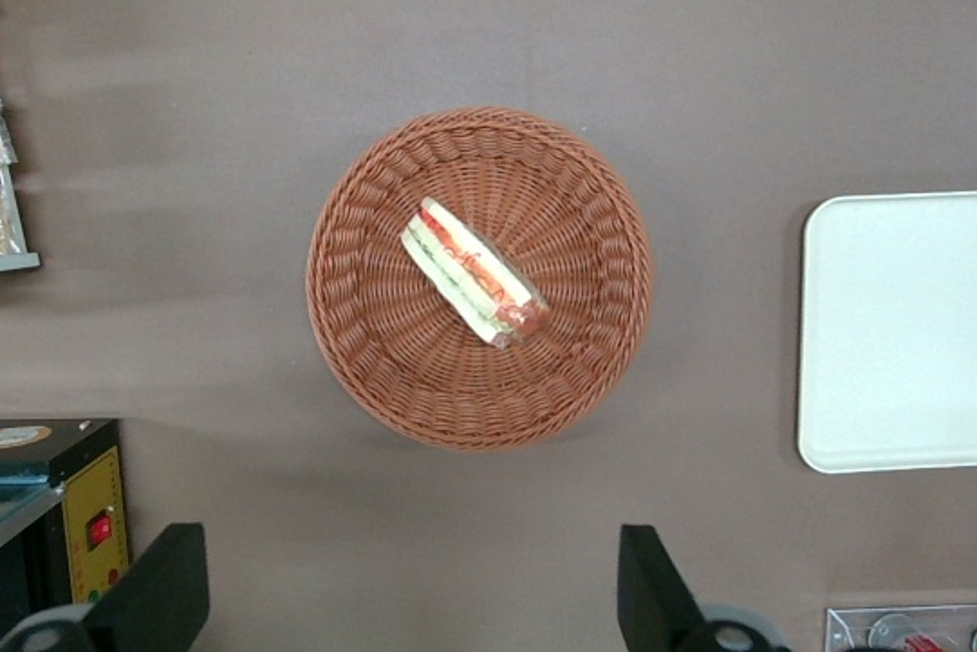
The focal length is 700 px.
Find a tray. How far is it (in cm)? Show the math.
Position in the image: (921, 345)
Opposite edges: (921, 194), (921, 466)
Size in the image = 466 − 194 = 272 px
Physical size ≈ 25.7 cm
Depth = focal length × physical size ÷ size in the image = 700 × 25.7 ÷ 272 = 66.1 cm
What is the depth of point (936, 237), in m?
0.632
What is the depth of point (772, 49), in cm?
60.7
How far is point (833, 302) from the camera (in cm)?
63.8
